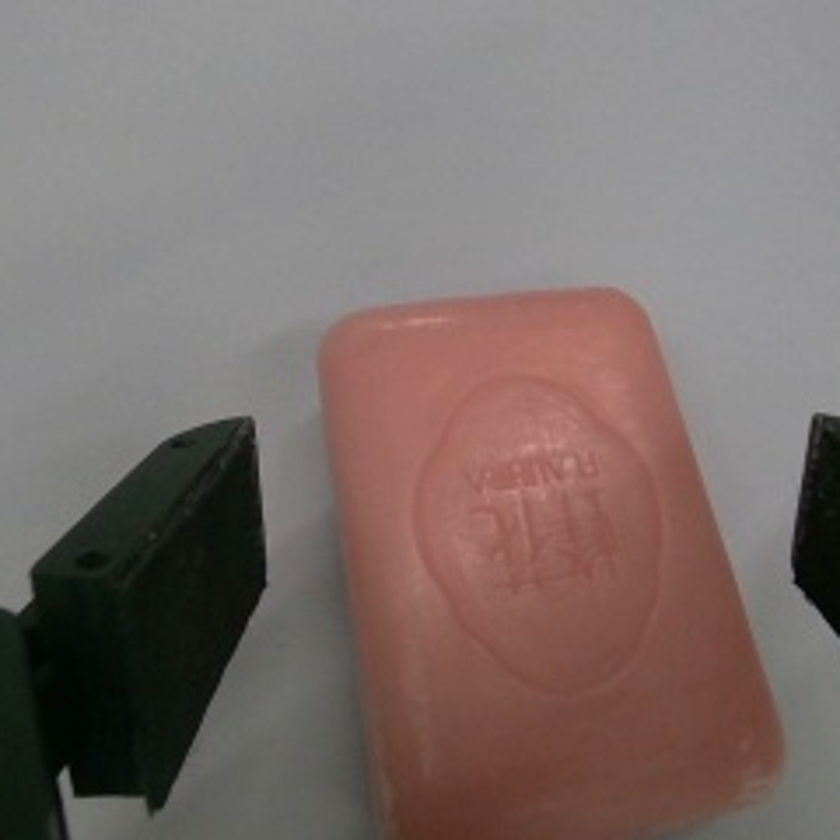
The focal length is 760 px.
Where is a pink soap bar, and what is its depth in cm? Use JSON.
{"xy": [547, 561], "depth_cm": 10.2}
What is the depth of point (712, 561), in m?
0.10
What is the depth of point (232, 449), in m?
0.09
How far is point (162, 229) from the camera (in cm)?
14.9
